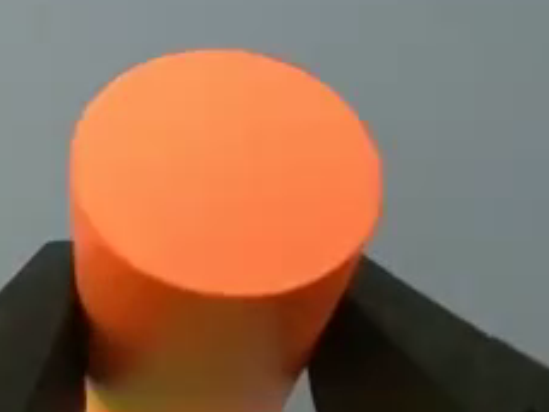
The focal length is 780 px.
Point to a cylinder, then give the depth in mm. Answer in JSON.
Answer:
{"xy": [222, 239], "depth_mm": 70}

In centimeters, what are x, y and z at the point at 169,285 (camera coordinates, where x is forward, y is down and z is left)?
(6.7, 0.7, 0.9)

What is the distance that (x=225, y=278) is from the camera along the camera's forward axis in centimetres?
6.8

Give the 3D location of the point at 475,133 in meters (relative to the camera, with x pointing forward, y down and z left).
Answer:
(0.202, -0.018, -0.048)

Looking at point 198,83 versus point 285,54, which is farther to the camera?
point 285,54

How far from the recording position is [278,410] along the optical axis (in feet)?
0.329

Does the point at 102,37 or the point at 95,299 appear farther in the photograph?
the point at 102,37

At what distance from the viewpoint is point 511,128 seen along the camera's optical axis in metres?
0.202

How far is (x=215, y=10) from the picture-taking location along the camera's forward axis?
208 millimetres

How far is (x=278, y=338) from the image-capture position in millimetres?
77

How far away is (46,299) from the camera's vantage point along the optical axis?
0.080 m

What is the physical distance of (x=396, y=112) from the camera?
204 mm

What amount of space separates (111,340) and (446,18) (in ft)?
0.490

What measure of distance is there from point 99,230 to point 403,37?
150 millimetres

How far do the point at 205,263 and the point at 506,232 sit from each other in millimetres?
147

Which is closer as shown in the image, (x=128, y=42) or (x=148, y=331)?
(x=148, y=331)

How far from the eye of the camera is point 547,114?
201mm

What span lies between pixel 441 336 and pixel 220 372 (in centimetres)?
2.1
